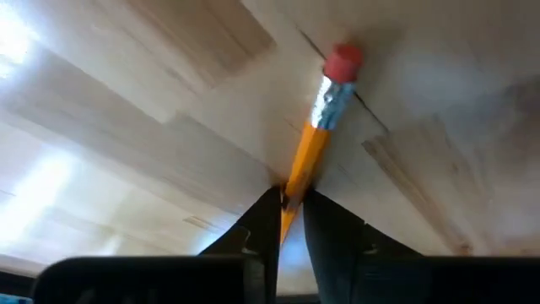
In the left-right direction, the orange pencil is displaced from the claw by 0.006 meters right.
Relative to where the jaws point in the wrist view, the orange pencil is 0.054 meters up.
